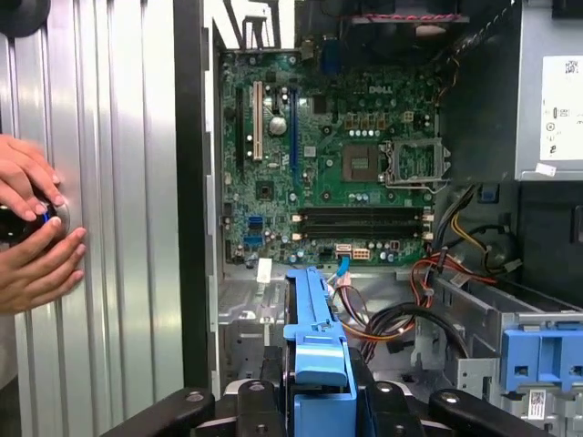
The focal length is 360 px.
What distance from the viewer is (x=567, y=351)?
27.6 centimetres

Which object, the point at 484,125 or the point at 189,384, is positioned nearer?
the point at 189,384

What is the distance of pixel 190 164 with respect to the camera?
0.859 ft

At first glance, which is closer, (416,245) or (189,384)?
(189,384)

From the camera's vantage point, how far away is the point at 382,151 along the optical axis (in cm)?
41.4

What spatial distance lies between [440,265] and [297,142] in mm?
208

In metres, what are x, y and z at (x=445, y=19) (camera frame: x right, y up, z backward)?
(0.114, 0.151, -0.264)

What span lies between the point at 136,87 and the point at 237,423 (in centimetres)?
43.2

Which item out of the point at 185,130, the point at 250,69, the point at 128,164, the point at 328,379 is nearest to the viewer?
the point at 328,379

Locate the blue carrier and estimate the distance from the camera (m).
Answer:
(314, 350), 0.130 m

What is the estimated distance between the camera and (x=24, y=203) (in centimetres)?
38.7

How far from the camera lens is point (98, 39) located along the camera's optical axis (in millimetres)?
420

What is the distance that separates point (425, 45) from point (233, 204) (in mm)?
252

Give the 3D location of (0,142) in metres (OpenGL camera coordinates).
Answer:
(-0.327, 0.091, -0.400)

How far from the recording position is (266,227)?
0.42 m

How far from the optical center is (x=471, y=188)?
1.331 ft

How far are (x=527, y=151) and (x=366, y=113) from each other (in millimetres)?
180

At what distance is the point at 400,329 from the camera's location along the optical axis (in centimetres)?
39.0
